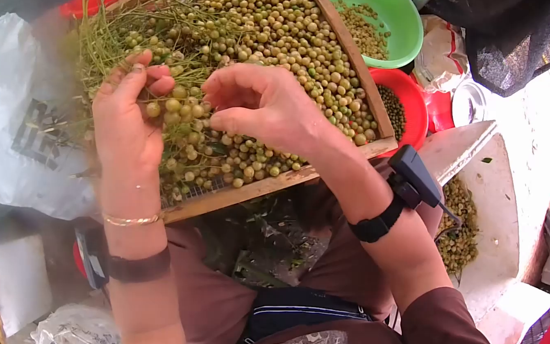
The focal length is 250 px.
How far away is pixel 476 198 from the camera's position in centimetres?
59.0

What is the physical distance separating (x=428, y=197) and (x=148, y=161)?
0.275m

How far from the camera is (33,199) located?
13.19 inches

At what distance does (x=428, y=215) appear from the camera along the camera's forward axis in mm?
296

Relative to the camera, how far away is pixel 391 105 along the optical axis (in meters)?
0.699

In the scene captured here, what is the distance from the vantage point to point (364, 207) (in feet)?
0.780

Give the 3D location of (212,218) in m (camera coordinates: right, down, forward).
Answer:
(-0.166, 0.127, 0.657)

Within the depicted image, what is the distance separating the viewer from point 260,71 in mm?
201

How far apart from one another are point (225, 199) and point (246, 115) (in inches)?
8.41

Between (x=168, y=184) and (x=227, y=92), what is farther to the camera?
(x=168, y=184)

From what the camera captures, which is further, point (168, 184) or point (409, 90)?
point (409, 90)

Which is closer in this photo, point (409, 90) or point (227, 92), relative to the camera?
point (227, 92)

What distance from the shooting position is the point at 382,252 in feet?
0.794

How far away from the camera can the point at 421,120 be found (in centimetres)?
63.8

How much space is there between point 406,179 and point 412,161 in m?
0.019

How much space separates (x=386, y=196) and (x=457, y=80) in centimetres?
63.4

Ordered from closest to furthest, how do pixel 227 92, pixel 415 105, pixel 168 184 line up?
pixel 227 92 → pixel 168 184 → pixel 415 105

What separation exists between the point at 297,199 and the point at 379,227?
18.27 inches

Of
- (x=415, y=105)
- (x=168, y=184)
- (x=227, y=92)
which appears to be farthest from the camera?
(x=415, y=105)

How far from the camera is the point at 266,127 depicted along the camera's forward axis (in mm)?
200

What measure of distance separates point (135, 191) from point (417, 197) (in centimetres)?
26.8

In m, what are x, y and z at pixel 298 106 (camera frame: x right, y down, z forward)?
(0.020, -0.054, 0.203)

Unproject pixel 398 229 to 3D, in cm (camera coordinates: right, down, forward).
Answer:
(12.9, 6.0, 23.3)
